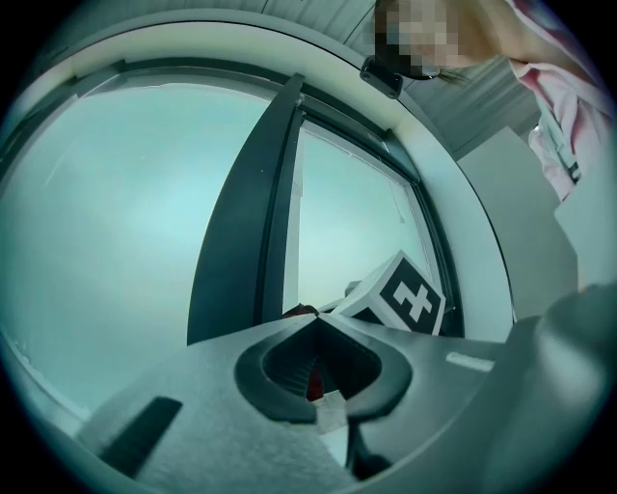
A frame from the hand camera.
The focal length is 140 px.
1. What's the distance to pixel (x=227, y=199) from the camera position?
The depth is 7.5 inches.
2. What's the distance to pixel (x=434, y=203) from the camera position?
The depth is 28.3 inches.
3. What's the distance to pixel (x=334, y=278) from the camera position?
The depth is 14.3 inches.
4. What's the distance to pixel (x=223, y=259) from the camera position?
The depth is 6.5 inches.
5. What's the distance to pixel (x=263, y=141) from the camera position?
The depth is 10.4 inches.
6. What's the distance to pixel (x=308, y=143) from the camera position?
The depth is 20.9 inches.
